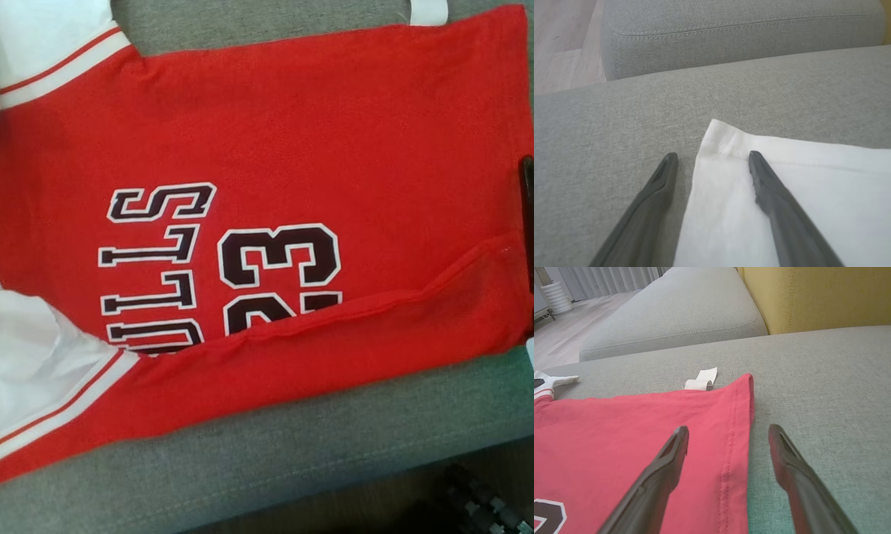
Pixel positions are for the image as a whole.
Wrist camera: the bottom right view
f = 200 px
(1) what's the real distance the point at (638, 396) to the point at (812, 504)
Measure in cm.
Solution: 22.0
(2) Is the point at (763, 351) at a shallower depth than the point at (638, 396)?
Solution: no
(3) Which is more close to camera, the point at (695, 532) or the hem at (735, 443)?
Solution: point at (695, 532)
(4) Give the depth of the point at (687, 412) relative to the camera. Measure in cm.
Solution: 19.6
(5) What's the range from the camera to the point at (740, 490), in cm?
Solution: 12.1
